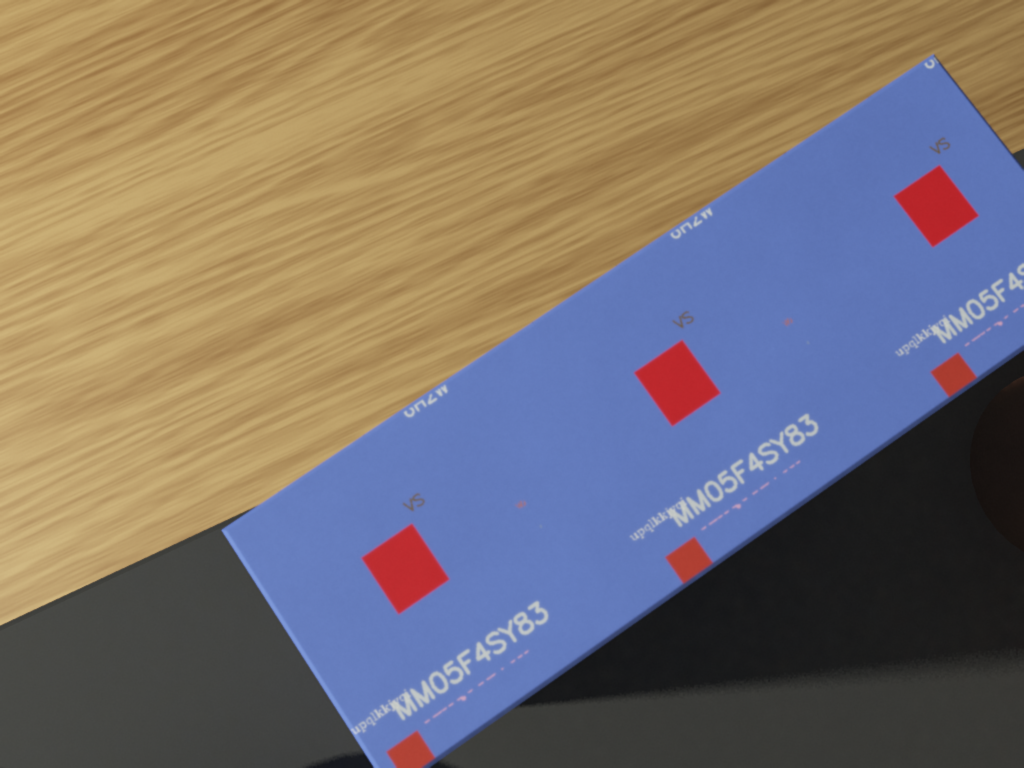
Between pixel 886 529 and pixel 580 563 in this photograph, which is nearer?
pixel 580 563

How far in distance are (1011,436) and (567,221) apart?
95.0 cm

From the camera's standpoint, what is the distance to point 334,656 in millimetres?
229

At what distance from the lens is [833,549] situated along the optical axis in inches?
17.10

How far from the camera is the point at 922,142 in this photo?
245 mm

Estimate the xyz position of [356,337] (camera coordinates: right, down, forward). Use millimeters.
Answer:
(-153, -46, 1311)

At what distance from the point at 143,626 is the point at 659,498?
0.251 meters

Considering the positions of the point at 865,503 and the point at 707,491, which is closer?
the point at 707,491

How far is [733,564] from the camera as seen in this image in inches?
17.07

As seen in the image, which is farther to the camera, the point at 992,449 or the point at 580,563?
the point at 992,449

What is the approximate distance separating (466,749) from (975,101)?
44.30 inches

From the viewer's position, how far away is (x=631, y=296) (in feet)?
0.787

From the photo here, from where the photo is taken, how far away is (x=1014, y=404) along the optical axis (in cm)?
41.1

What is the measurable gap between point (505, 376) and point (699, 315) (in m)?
0.037

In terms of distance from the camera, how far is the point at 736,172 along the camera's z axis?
4.400 ft

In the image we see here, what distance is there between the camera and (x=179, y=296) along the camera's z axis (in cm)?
131.8

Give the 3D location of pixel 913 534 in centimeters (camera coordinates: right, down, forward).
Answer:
(13.1, 4.9, 43.5)

